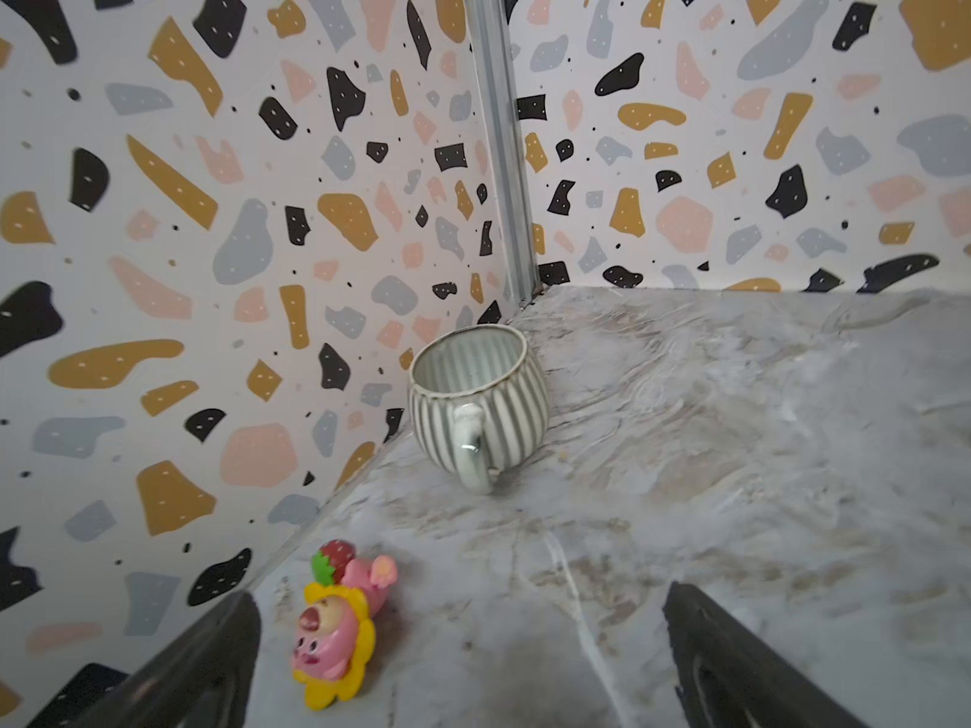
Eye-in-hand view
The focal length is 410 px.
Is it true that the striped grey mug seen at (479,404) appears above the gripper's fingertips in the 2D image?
yes
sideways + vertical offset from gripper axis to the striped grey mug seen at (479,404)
right: 1.1 centimeters, down: 3.2 centimeters
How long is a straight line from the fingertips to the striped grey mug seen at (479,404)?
15.6 centimeters
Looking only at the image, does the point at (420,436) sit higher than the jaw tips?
yes
